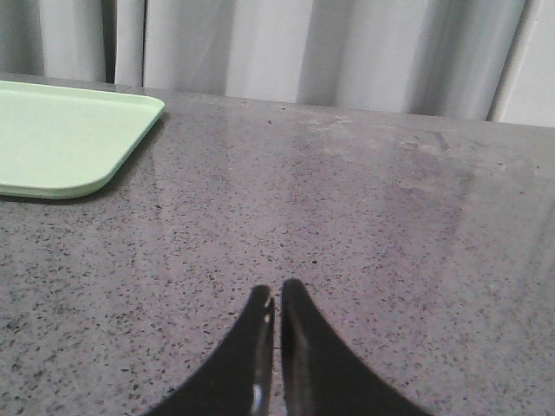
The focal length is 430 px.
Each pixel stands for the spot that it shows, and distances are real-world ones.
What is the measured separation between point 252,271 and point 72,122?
0.303m

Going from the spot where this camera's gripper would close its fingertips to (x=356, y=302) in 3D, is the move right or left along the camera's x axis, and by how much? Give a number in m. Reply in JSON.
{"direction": "right", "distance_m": 0.044}

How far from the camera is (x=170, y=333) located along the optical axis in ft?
0.690

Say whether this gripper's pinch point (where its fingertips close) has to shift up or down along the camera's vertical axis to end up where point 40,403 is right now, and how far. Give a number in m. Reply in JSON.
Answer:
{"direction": "down", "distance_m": 0.050}

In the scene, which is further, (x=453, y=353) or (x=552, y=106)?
(x=552, y=106)

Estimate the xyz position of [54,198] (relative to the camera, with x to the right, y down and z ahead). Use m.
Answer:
(-0.157, 0.001, 0.307)

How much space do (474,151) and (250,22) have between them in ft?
1.138

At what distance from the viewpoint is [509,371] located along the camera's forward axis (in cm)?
21.1

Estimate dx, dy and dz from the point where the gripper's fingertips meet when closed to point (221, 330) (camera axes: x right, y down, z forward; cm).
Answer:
(-3.0, 3.5, 9.9)

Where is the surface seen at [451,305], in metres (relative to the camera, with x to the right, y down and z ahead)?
(0.103, 0.063, 0.252)

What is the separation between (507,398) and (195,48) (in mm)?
572

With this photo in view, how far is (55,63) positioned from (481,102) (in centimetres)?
63.3

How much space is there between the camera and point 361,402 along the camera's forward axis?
0.205 ft

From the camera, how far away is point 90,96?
0.531 m

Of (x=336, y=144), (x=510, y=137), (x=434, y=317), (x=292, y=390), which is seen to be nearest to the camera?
(x=292, y=390)

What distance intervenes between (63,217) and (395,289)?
223 mm

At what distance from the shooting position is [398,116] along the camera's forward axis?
63.1 cm

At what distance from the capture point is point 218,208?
12.84 inches

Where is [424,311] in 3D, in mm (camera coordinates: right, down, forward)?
(85, 65, 245)

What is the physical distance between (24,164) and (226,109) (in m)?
0.276

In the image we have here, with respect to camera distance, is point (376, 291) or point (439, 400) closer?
point (439, 400)

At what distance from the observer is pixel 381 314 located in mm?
239

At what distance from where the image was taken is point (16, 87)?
52.8 cm

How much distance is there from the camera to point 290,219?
323 mm

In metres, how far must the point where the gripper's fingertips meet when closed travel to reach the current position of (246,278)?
0.139

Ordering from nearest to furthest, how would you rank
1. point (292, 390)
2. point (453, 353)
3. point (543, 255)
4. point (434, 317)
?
point (292, 390) < point (453, 353) < point (434, 317) < point (543, 255)

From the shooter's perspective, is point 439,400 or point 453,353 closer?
point 439,400
